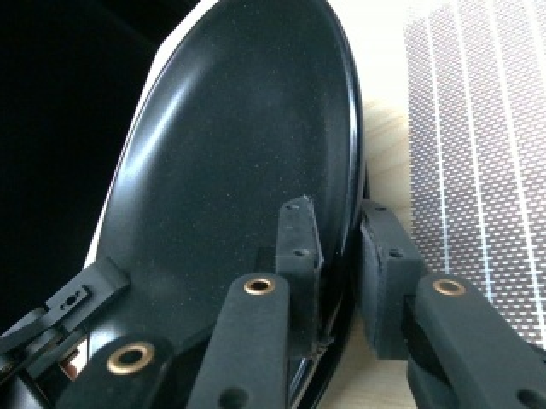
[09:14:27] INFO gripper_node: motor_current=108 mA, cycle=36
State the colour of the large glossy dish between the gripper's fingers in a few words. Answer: Glossy black
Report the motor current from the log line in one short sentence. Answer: The motor current is 108 mA.
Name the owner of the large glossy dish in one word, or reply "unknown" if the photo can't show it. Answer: Unknown
Tell me the distance from the viewpoint to the striped mat seen at (536, 171). Roughly is fine. Answer in a sentence. Answer: Looking through the camera, the striped mat seen at (536, 171) is about 11 cm away.
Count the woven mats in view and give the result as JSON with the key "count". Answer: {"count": 1}
How far does the striped mat seen at (536, 171) sit from the spot at (292, 149)? Roughly is fine. Answer in a sentence. Answer: The direct distance between the spot at (292, 149) and the striped mat seen at (536, 171) works out to 9 cm.
Estimate depth: the spot at (429, 350). Roughly is fine. Answer in a sentence. Answer: The spot at (429, 350) sits 6 cm from the camera.
